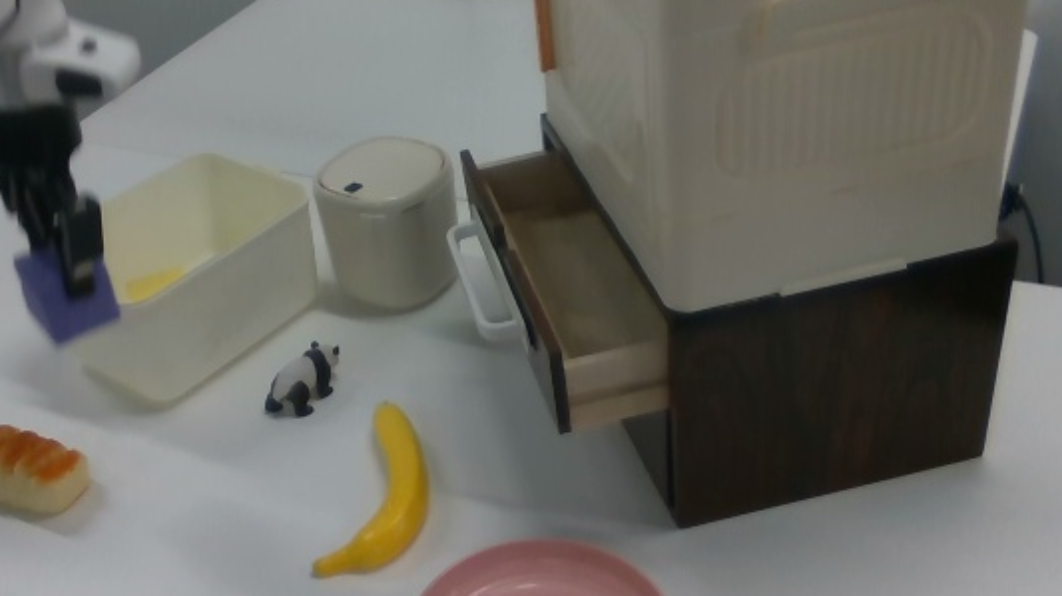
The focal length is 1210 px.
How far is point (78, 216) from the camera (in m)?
0.902
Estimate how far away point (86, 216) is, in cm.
90.7
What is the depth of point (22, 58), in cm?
84.5
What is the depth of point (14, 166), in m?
0.896
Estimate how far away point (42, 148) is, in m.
0.894
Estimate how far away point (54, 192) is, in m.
0.910
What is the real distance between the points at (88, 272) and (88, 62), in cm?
18.5
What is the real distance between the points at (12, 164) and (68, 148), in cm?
4.2
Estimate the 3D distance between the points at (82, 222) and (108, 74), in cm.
11.9
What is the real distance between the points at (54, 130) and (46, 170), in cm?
3.1
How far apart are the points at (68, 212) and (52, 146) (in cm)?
5.0
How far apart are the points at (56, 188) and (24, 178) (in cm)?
4.2
